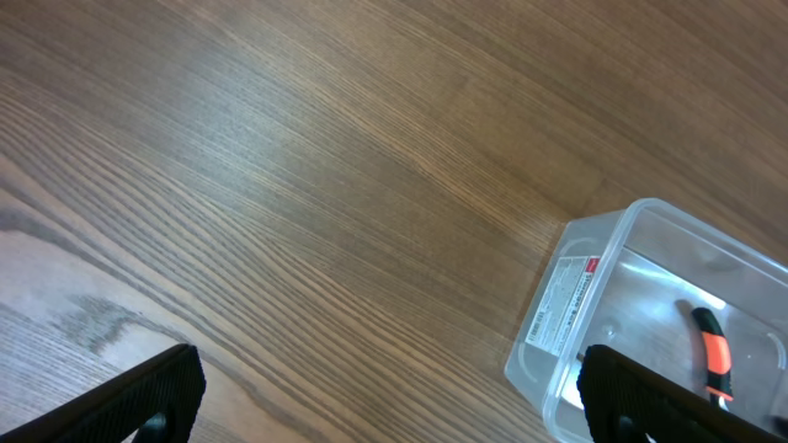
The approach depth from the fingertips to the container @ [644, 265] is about 26 centimeters.
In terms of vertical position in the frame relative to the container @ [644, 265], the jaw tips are further down.
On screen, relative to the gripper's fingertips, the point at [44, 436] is lower.
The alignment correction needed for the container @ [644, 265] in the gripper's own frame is 24 centimeters to the right and 13 centimeters down.
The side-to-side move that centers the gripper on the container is 24 centimeters to the right.
